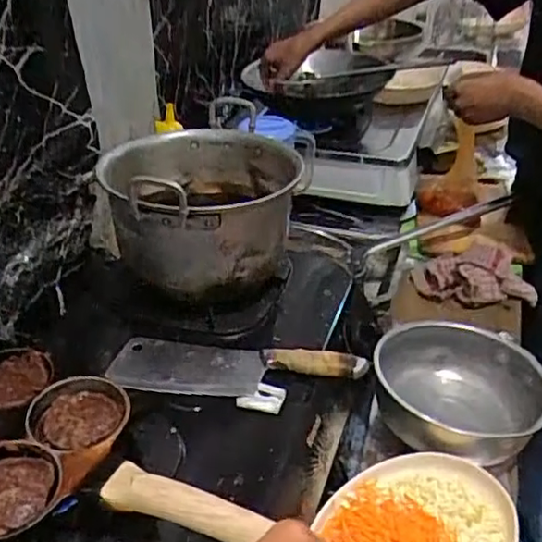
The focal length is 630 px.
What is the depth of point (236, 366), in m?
0.683
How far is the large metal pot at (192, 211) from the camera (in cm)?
78.1
